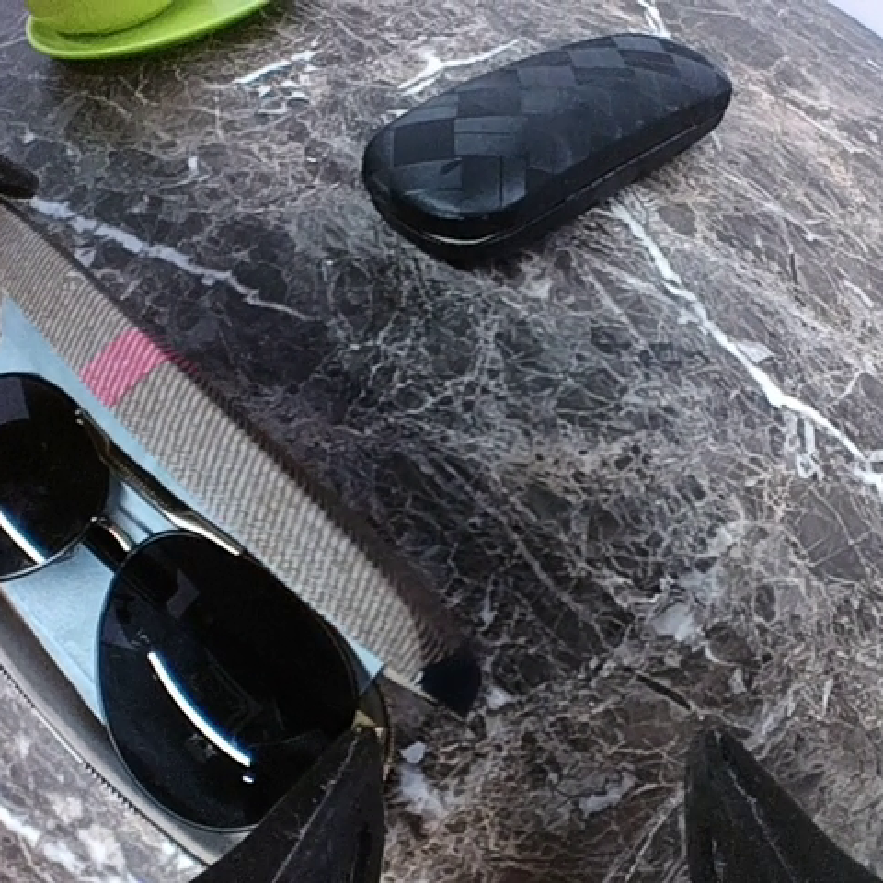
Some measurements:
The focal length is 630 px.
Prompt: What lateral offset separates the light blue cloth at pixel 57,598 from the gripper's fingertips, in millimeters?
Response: Left 110 millimeters

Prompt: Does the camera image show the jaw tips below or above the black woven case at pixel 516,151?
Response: Below

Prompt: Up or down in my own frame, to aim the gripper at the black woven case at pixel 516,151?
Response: Up

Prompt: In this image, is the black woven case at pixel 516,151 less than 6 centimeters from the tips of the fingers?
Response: No

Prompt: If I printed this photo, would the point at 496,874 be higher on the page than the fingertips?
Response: No

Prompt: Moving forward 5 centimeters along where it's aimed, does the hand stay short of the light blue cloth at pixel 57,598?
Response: No

